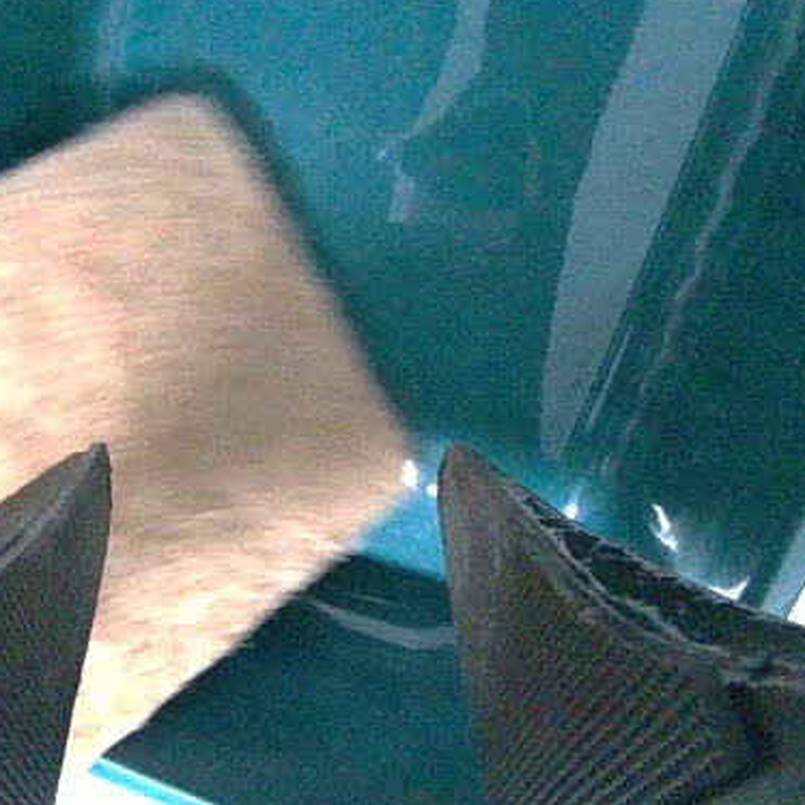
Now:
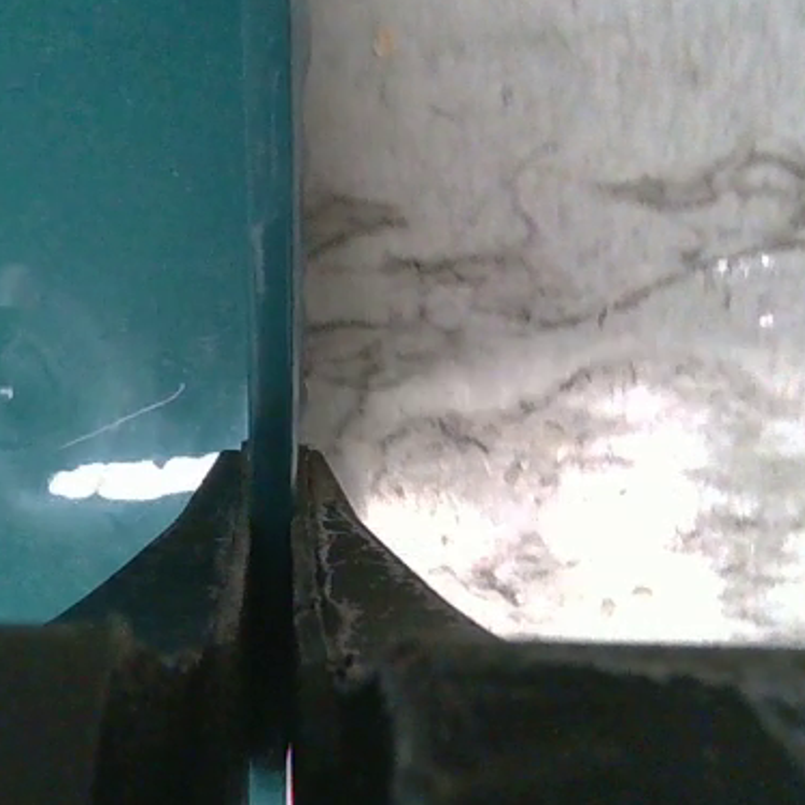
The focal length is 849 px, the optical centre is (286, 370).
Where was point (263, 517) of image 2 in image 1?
on the gripper
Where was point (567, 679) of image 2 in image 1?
on the gripper
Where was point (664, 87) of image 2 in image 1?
out of view
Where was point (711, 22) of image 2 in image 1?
out of view
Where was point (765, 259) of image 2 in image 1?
out of view
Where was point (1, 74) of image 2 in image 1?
out of view
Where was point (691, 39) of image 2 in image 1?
out of view
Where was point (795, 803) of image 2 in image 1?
on the gripper
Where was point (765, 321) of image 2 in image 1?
out of view
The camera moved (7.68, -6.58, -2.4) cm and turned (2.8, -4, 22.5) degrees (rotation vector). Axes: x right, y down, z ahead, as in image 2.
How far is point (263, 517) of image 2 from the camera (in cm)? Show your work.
In image 1: it moves with the camera, so can't triangulate
Depth: about 10.7 cm
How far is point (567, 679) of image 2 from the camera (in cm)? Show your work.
In image 1: it moves with the camera, so can't triangulate
Depth: about 3.3 cm
